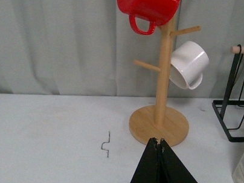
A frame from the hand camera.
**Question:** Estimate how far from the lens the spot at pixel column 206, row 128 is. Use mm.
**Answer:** 512 millimeters

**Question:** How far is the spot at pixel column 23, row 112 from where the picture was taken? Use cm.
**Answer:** 56.3 centimeters

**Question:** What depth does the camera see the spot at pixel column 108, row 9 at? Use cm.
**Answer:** 46.8 centimeters

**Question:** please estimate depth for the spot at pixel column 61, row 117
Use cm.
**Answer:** 54.8 centimeters

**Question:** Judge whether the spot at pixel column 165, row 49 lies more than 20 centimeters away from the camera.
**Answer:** yep

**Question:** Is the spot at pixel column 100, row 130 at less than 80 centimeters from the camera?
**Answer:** yep

